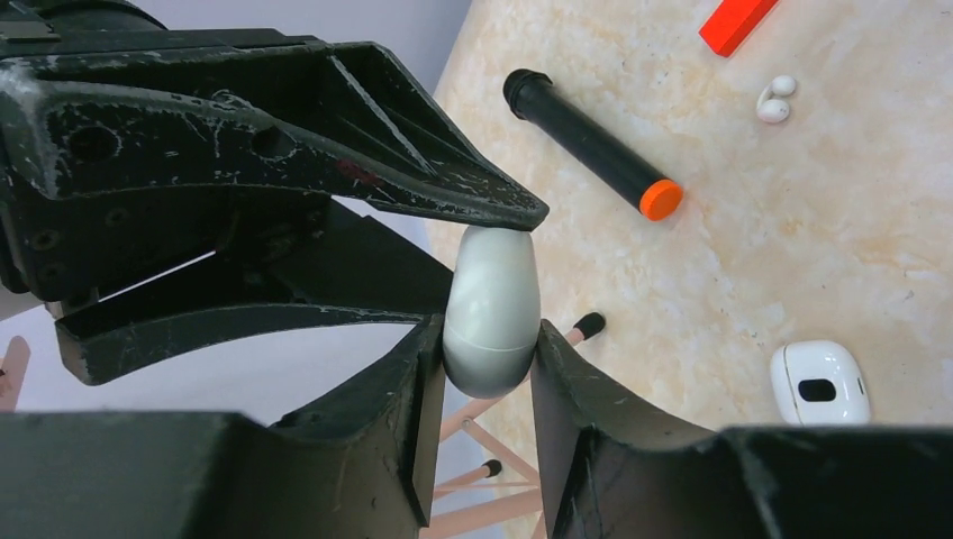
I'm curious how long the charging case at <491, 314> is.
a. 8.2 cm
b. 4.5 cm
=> b.
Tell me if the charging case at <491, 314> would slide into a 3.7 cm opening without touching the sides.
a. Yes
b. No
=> a.
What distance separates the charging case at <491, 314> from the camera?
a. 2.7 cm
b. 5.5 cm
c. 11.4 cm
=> c.
